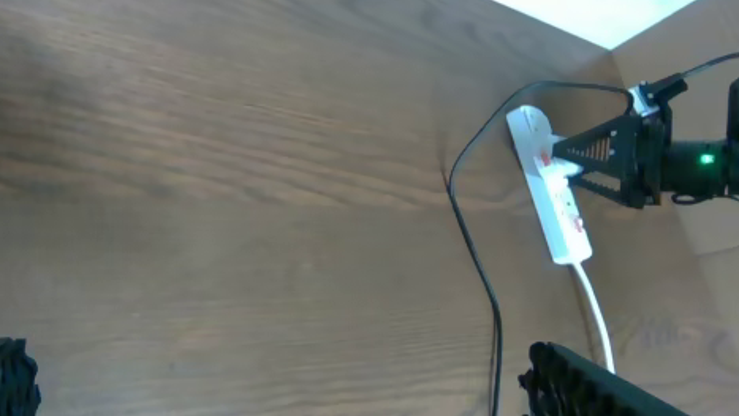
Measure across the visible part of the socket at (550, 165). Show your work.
True size ≈ 20.5 cm
Opposite edges: (531, 106), (582, 260)
Size in the image = √((582 - 531)² + (260 - 106)²) = 162 px
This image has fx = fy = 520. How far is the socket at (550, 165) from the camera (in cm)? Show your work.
Distance = focal length · true size / size in the image = 520 · 20.5 / 162 = 65.8 cm
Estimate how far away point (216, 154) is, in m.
0.41
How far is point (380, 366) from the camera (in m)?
0.43
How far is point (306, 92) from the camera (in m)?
0.49
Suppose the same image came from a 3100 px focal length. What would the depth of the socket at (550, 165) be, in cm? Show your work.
Distance = focal length · true size / size in the image = 3100 · 20.5 / 162 = 392.3 cm
